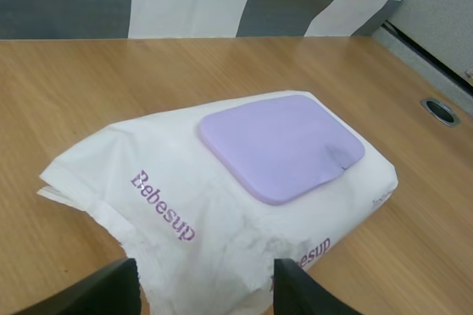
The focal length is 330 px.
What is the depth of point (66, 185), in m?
0.158
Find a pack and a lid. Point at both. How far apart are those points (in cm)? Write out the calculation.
Pack: at (177, 220), depth ≈ 14.8 cm
Lid: at (283, 144), depth ≈ 18.1 cm
Offset in the image plane ≈ 6.4 cm
Depth offset = 18.1 - 14.8 = 3.3 cm
Straight-line distance = √(offset in the image plane² + depth offset²) = √(6.4² + 3.3²) = 7.2 cm
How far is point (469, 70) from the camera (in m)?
0.534
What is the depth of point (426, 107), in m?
0.516
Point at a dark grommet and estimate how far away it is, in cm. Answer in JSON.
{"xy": [440, 111], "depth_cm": 53.0}
